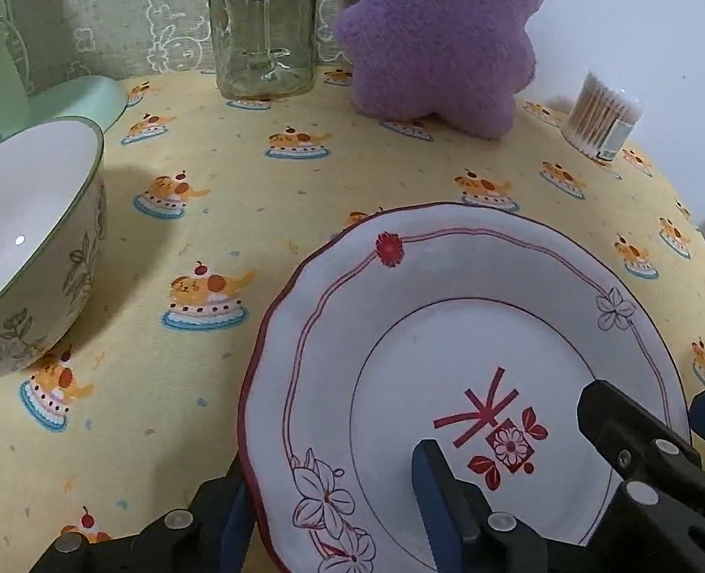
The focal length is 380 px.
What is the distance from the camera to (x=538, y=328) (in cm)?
15.4

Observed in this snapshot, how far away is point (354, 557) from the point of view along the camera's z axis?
84 mm

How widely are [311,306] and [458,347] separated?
6.2 centimetres

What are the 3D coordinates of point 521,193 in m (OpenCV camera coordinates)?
(0.106, -0.061, 0.221)

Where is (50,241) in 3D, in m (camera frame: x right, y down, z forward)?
(-0.085, -0.017, 0.084)

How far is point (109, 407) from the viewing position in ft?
0.40

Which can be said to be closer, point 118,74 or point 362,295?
point 362,295

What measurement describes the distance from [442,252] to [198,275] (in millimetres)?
105

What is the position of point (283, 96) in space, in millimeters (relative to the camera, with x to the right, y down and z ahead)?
(-50, -145, 262)

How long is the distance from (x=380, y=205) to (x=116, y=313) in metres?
0.14

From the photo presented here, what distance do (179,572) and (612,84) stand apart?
382mm

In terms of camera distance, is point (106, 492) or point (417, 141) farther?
point (417, 141)

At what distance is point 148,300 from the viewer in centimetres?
15.2

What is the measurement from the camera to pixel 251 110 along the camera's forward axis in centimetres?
24.9

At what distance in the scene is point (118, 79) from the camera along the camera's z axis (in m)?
0.30

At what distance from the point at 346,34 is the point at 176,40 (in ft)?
0.60

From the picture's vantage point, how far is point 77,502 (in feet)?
0.32

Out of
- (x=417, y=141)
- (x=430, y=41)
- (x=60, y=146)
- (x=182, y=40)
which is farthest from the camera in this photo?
(x=182, y=40)

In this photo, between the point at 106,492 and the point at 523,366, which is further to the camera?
the point at 523,366

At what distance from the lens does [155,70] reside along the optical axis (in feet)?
0.99

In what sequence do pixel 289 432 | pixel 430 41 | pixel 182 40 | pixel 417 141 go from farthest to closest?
pixel 182 40, pixel 417 141, pixel 430 41, pixel 289 432

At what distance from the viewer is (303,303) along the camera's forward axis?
0.12 meters

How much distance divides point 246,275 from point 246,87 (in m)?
0.17
